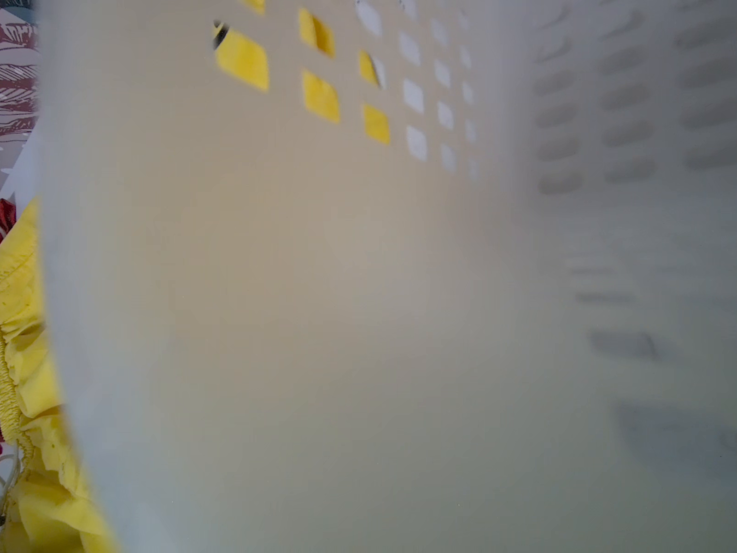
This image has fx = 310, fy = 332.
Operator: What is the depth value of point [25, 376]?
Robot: 27.6 centimeters
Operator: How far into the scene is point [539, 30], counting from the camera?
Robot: 10.1 centimeters
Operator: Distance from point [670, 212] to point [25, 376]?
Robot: 46.1 centimeters
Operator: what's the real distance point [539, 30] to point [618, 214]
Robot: 6.0 centimeters
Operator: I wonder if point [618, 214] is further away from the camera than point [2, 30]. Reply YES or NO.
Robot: NO
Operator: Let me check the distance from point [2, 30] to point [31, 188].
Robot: 15.7 centimeters
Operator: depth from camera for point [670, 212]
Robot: 9.0 centimeters
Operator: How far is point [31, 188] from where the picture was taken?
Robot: 36.3 centimeters
